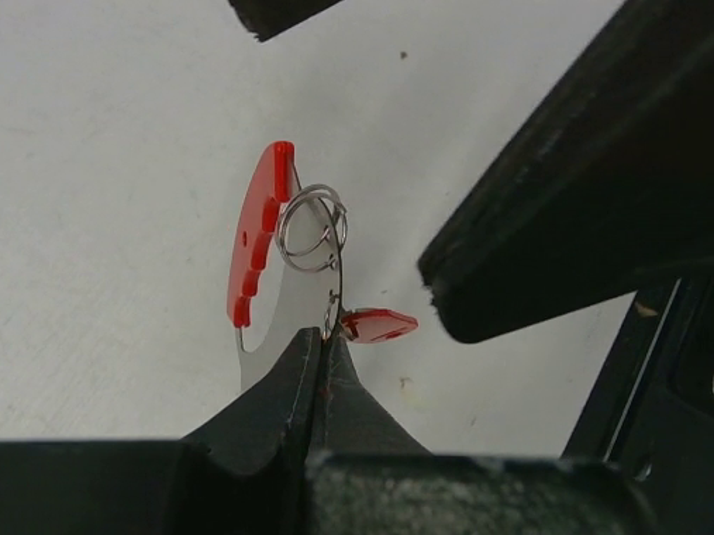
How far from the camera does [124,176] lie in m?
0.407

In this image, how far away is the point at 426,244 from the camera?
1.283ft

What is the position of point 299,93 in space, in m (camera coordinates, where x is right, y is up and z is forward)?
(-0.045, 0.135, 0.433)

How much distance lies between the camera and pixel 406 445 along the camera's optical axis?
0.260 ft

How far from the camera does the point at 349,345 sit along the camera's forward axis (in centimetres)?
36.6

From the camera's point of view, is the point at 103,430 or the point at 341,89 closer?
the point at 103,430

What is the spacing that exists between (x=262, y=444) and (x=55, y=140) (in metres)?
0.423

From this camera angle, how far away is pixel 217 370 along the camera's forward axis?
35.9 centimetres

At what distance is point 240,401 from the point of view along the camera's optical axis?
0.095 metres

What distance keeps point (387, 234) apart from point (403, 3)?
0.209 metres

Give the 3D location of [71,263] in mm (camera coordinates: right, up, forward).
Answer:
(-202, 2, 383)

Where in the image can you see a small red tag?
(380, 323)

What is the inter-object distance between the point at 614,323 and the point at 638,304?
0.102ft

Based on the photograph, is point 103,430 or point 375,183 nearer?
point 103,430

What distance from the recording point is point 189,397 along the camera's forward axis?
1.157 feet

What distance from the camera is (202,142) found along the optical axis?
0.417 m

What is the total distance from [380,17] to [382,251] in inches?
8.13

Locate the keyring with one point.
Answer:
(255, 233)

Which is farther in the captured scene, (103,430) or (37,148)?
(37,148)
